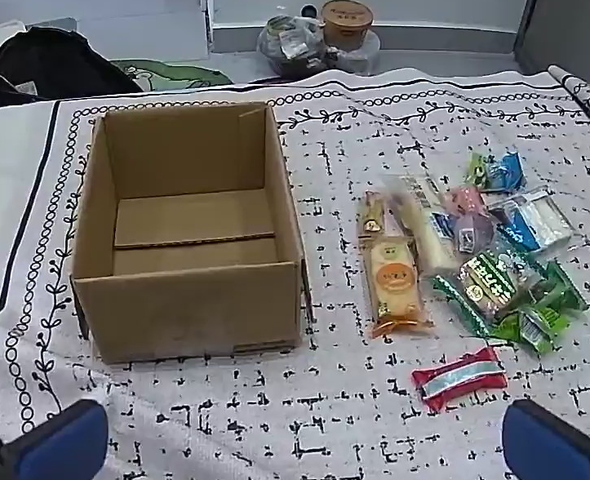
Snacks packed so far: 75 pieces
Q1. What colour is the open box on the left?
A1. The open box is brown.

Q2. how far away is the orange biscuit pack at (395, 287) from the camera in this shot
(Unit: centimeters) Number only.
A2. 49.0

Q3. Give me the range from the camera to the red-and-teal packet at (458, 377). (Unit: centimeters) Number only.
A3. 43.6

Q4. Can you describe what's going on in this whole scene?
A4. An open, empty cardboard box sits on a pale cloth with dark patterns, and a group of wrapped snacks lies to its right. Two blue-and-black gripper tips show at the bottom corners. Behind the cloth there are some bags and a round brown container near a wall.

Q5. For this image, is the black-and-white patterned cloth at (313, 451) less than 20 cm away from the camera?
A5. no

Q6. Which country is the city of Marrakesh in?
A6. Morocco

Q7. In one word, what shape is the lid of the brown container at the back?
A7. Round.

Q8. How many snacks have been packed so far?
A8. 75 pieces have been packed so far.

